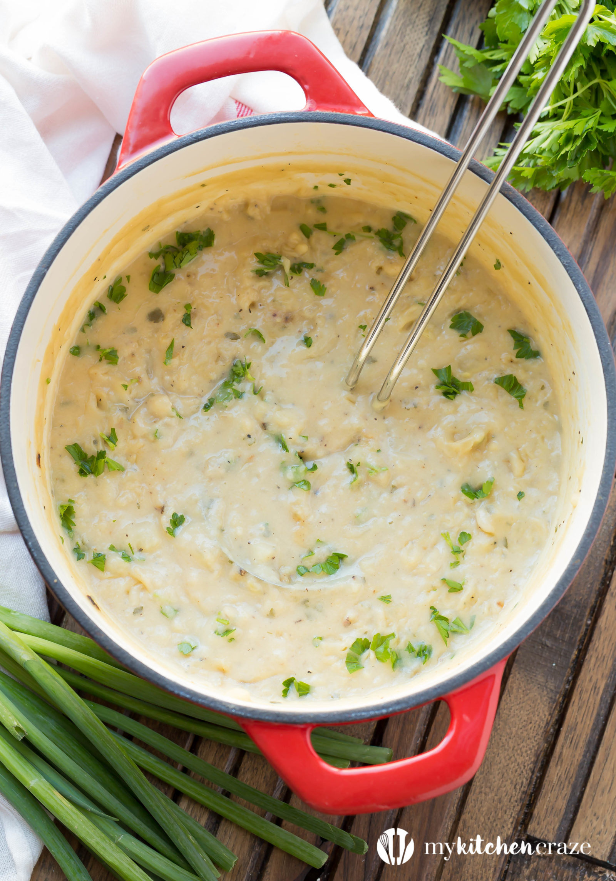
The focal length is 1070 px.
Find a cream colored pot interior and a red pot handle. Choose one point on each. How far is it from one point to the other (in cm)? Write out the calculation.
Cream colored pot interior: at (297, 170), depth ≈ 49.1 cm
Red pot handle: at (388, 775), depth ≈ 41.1 cm
Offset across the image ≈ 25.6 cm
Depth offset = 49.1 - 41.1 = 8.0 cm
Straight-line distance = √(offset across the image² + depth offset²) = √(25.6² + 8.0²) = 26.8 cm
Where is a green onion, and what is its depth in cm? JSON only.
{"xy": [224, 778], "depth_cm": 47.3}
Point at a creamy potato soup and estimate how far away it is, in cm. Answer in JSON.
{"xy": [300, 454], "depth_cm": 48.6}
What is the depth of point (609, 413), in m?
0.43
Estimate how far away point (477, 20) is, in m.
0.54
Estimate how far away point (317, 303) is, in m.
0.50
